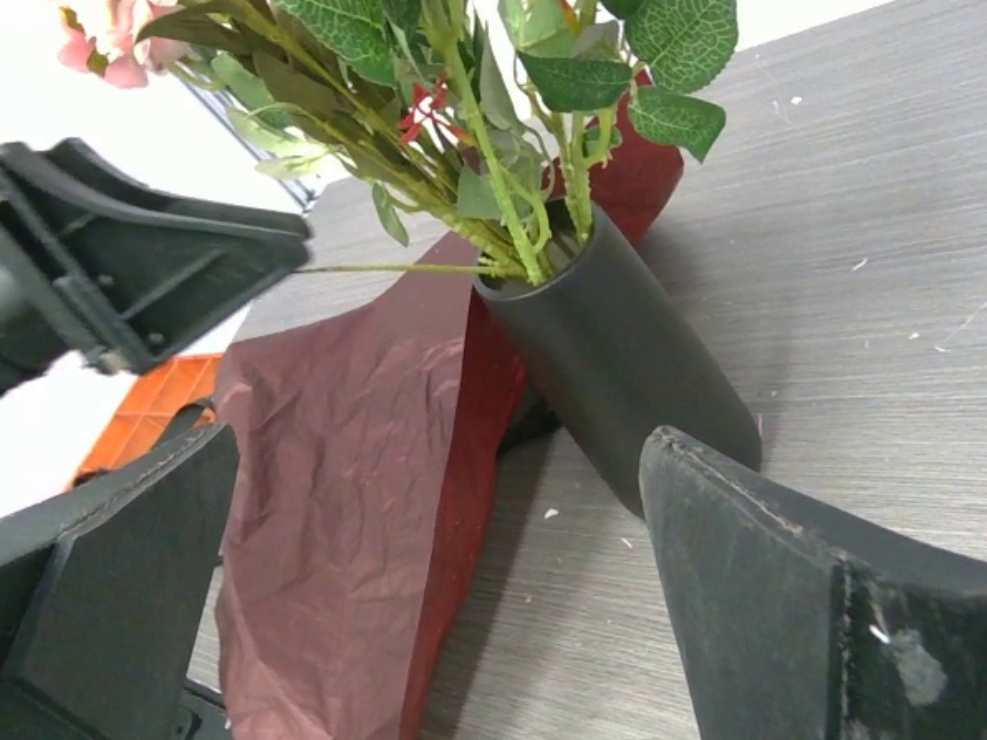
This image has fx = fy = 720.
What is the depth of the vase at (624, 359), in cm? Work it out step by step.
Actual size ≈ 8.3 cm
Edge pixels: (554, 411), (682, 317)
Size in the image = √((682 − 554)² + (411 − 317)²) = 159 px
Depth = focal length × actual size / size in the image = 720 × 8.3 / 159 = 37.6 cm
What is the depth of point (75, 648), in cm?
8.7
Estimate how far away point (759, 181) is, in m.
0.59
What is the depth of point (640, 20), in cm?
23.2
